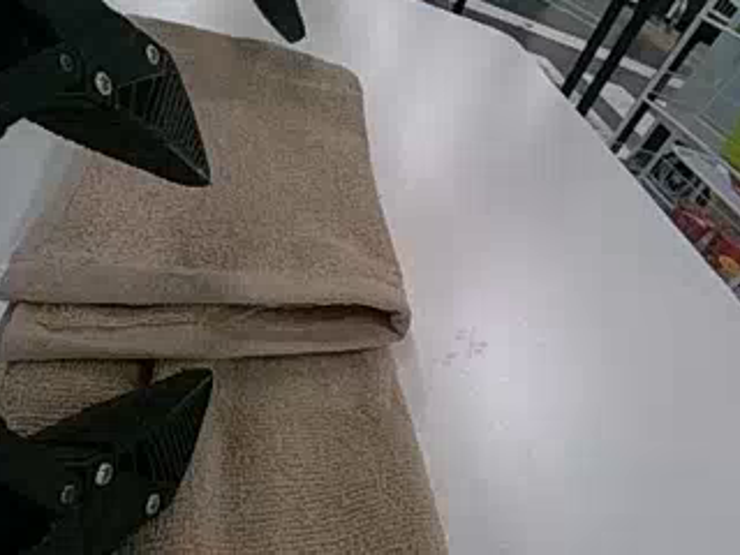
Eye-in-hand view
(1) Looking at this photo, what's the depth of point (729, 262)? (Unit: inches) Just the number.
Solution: 54.8
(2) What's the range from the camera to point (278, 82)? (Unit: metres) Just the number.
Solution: 0.351
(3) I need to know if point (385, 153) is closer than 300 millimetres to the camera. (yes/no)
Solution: No.
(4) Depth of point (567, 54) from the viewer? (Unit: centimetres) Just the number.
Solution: 484.7
